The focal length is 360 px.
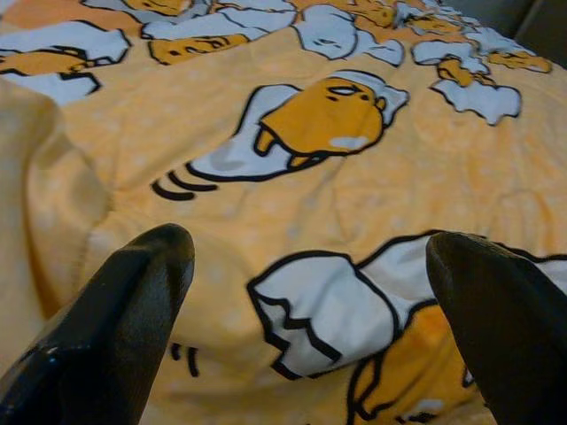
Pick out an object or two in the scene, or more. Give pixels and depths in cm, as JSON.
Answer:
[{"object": "blanket", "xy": [354, 196], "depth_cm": 29.1}]

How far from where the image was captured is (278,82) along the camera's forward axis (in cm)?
39.7

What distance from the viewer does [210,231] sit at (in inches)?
9.57

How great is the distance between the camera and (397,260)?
26.6cm

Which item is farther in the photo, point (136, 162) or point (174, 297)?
point (136, 162)

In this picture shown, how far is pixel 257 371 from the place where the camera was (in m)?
0.219

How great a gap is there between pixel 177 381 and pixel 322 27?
532 mm

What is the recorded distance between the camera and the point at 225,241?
24.2 cm

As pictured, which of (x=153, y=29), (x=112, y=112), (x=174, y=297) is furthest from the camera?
(x=153, y=29)

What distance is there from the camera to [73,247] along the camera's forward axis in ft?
0.620

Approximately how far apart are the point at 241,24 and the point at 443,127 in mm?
345

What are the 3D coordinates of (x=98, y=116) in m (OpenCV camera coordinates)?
(-0.156, -0.078, 0.305)

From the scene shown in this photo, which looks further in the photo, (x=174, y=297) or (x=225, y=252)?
(x=225, y=252)

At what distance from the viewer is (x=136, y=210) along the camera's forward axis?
9.43 inches

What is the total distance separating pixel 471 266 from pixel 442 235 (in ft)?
0.054

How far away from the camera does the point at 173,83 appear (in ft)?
1.195

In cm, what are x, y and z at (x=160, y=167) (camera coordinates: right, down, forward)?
(-9.2, -3.1, 27.0)

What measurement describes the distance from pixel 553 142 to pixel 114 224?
46.4 centimetres
